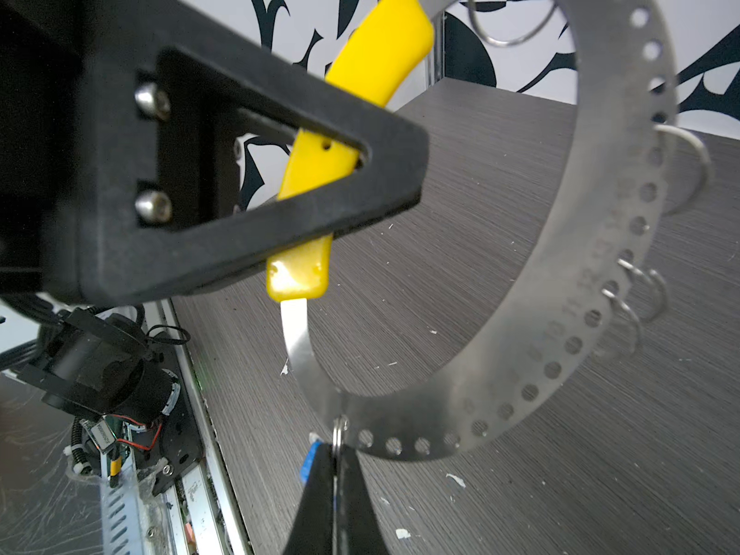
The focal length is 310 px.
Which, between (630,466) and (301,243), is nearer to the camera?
(301,243)

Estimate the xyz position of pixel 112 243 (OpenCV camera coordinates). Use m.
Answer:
(-0.054, -0.007, 0.060)

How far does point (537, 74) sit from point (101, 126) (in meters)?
0.728

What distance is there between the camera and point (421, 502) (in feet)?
0.878

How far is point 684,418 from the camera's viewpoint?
279 mm

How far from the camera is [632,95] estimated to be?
0.282ft

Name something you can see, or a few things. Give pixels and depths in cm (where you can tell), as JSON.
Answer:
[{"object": "worktop", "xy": [535, 480], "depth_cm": 26.6}, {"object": "small ring", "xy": [339, 428]}, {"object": "keyring", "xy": [598, 241]}]

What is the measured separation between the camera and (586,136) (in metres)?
0.087

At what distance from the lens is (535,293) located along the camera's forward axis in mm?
90

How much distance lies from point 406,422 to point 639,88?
10.0cm

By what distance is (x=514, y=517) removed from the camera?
10.01 inches

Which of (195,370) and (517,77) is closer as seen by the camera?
(195,370)

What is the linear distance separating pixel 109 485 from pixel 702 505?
508 mm

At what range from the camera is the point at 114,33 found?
59 millimetres

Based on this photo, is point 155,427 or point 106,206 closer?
point 106,206

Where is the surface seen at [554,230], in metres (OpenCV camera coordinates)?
(0.048, -0.012, 0.089)

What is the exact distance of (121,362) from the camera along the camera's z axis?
27.2 cm

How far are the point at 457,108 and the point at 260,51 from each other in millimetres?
659
